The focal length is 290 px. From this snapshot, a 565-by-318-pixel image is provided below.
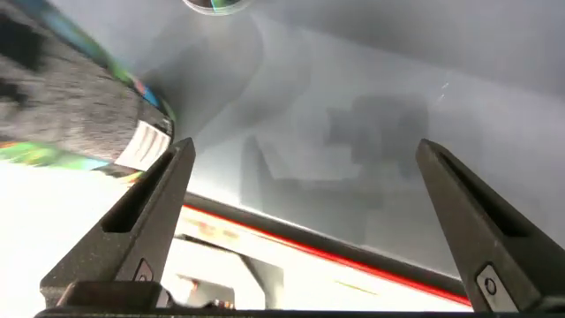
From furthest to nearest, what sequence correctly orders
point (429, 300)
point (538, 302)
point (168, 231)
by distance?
point (429, 300) → point (168, 231) → point (538, 302)

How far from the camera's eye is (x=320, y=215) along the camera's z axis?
7.24 inches

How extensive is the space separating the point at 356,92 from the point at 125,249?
0.17 meters

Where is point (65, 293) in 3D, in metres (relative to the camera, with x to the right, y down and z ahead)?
(-0.045, 0.028, 0.060)

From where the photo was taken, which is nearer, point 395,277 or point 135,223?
point 135,223

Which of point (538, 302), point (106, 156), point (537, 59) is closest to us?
point (538, 302)

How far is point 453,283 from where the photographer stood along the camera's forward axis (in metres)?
0.18

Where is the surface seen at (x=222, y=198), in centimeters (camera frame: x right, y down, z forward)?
(-3.7, 2.5, 18.7)

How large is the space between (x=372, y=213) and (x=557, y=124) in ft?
0.47

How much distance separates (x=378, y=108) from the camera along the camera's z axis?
0.653 feet

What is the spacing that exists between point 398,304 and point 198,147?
0.538 feet

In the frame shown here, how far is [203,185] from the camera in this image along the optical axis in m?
0.19

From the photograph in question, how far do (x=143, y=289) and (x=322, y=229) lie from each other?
5.28 inches

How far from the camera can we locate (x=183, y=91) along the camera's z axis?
204mm

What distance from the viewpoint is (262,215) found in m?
0.18

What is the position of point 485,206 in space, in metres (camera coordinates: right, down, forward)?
(0.063, 0.014, 0.087)

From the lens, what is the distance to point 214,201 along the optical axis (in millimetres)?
188

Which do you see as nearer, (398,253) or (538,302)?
(538,302)

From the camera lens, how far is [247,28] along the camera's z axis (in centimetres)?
21.3

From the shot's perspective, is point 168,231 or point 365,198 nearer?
point 168,231

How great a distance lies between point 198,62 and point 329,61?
0.10 m

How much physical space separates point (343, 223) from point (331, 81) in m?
0.10

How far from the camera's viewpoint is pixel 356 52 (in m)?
0.21
